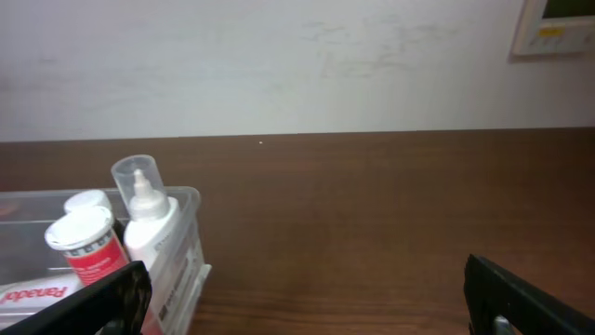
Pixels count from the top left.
The off-center distance of the container at pixel column 32, row 209 from the gripper centerline is 10.5 inches to the left.
The TCP must translate sideways to align with the white bottle at pixel column 153, row 208, by 4.4 inches to the left.
The scene depth at the white bottle at pixel column 153, row 208 is 9.3 inches.
The forward offset of the container at pixel column 32, row 209 from the gripper's fingertips along the gripper's pointing direction is 7.2 inches.
